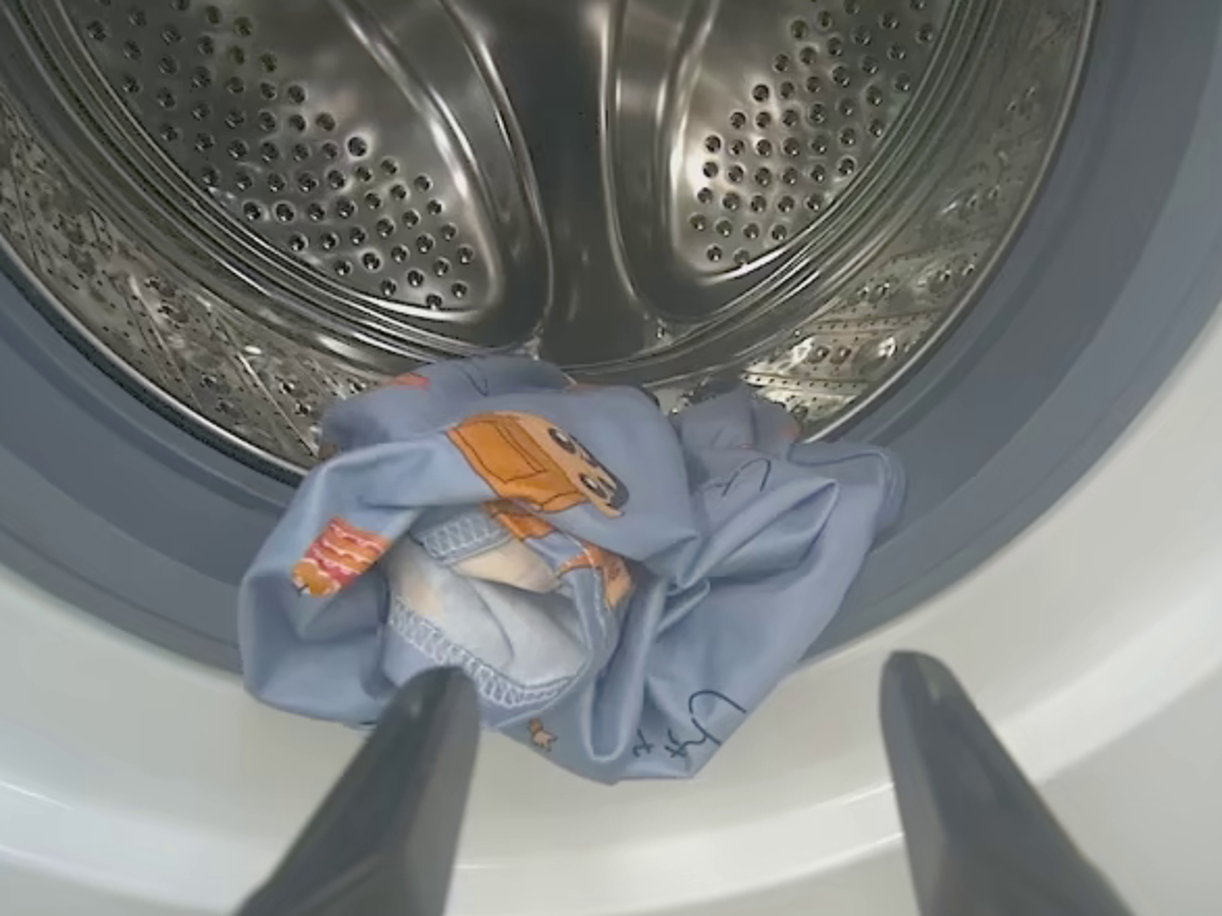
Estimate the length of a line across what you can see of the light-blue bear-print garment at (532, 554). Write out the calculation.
Real size: about 12.9 cm
Endpoints: (296, 501), (828, 621)
Apparent size = sqrt((828 - 296)^2 + (621 - 501)^2) = 545 px
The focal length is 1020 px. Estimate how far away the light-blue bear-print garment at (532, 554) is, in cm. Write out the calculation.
Distance = focal length * real size / apparent size = 1020 * 12.9 / 545 = 24.1 cm
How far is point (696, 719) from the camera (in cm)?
25.4
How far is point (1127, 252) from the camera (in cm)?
23.2
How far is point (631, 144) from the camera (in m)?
0.511
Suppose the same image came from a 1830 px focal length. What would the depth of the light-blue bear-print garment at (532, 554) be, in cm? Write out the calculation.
Distance = focal length * real size / apparent size = 1830 * 12.9 / 545 = 43.3 cm
